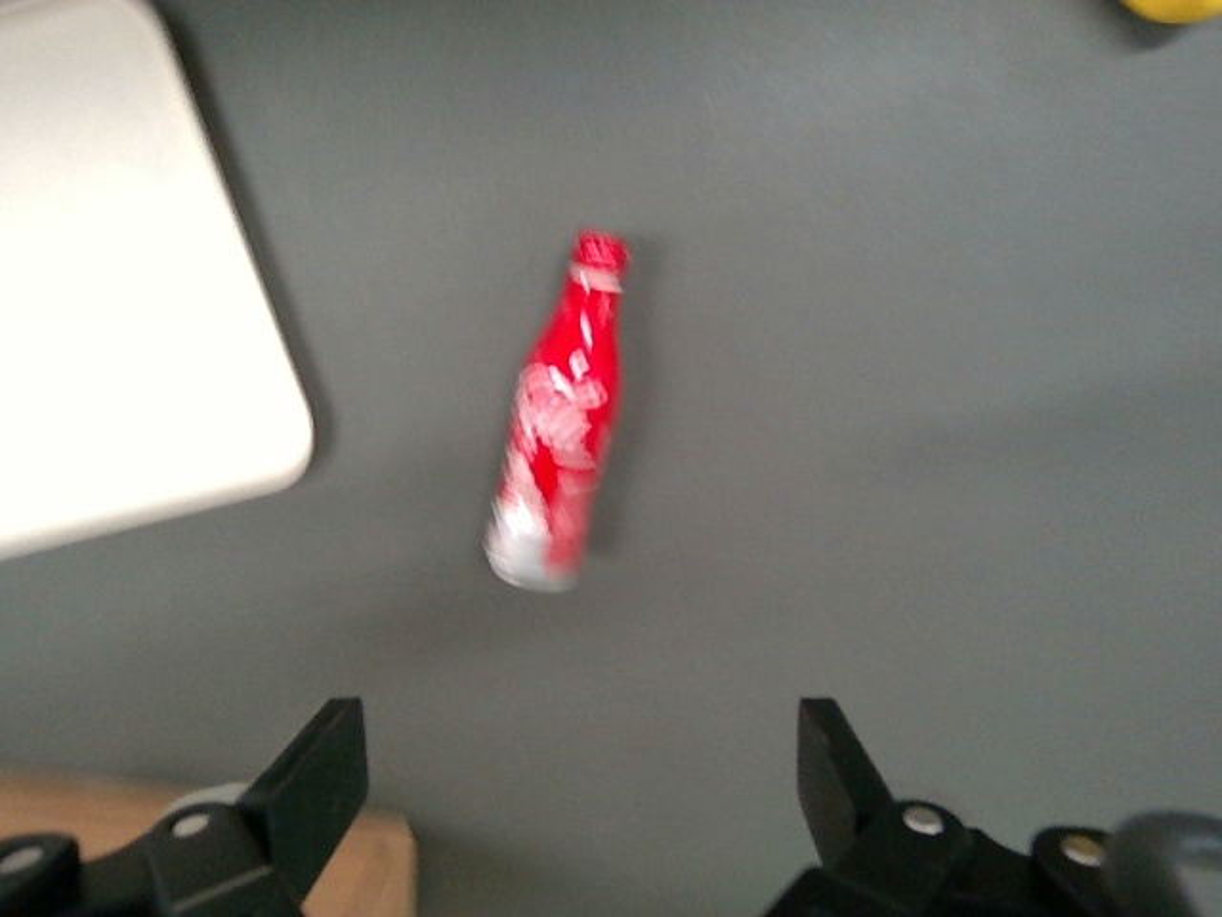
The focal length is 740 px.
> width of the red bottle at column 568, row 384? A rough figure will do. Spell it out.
Fifty-two millimetres.
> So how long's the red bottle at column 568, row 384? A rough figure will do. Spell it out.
Two hundred millimetres.
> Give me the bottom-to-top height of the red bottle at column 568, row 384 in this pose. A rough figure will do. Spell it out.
Thirty-seven millimetres.
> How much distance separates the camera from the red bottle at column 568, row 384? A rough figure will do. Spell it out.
Three hundred seventy-six millimetres.
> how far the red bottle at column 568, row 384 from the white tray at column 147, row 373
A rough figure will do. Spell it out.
Two hundred forty-three millimetres.
